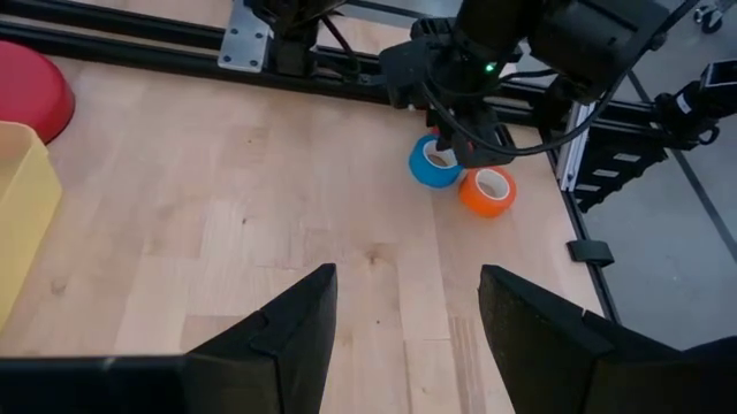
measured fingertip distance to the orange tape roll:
14.0 inches.
